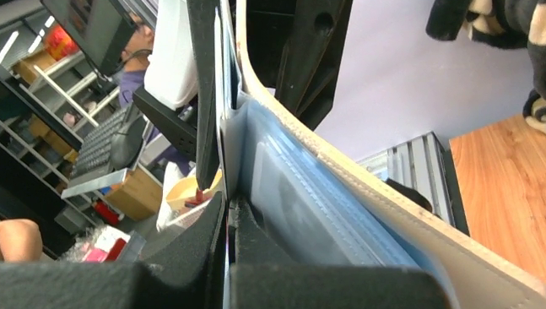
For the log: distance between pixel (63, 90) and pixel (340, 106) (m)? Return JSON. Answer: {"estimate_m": 4.03}
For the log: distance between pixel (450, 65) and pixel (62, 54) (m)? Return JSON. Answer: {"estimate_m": 4.24}
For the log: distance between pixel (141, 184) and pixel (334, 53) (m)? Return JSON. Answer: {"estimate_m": 4.12}
